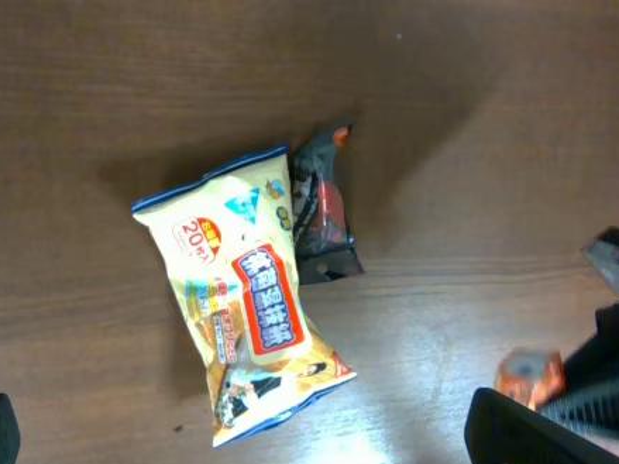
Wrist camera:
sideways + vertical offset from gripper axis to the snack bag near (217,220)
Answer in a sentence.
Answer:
The sideways and vertical offset from the gripper's axis to the snack bag near (217,220) is 0.9 inches to the left and 2.4 inches down.
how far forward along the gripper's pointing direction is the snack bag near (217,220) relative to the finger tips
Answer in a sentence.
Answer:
The remaining forward travel before the fingers are even with the snack bag near (217,220) is 10.4 inches.
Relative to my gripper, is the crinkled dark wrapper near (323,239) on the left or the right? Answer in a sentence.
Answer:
Relative to the gripper, the crinkled dark wrapper near (323,239) is on the right.
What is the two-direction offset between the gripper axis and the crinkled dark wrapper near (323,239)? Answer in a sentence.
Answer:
To line the gripper up with the crinkled dark wrapper near (323,239) in its own frame, it should move 2.6 inches to the right and 3.3 inches down.
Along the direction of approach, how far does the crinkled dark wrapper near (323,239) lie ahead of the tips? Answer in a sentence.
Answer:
The axial distance from the jaws to the crinkled dark wrapper near (323,239) is 11.0 inches.
